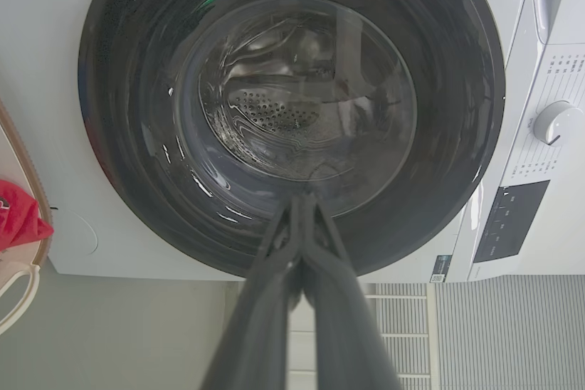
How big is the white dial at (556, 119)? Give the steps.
True size: about 5.9 cm
Opposite edges: (542, 141), (568, 102)
Size in pixels = sqrt((568 - 542)^2 + (141 - 102)^2) = 47 px
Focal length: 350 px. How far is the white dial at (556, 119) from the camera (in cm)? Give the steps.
Distance = focal length * true size / size in pixels = 350 * 5.9 / 47 = 43.9 cm
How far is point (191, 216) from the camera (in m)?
0.49
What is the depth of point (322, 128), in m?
0.50
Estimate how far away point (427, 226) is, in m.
0.48
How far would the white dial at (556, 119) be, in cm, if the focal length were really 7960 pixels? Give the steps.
Distance = focal length * true size / size in pixels = 7960 * 5.9 / 47 = 999.2 cm
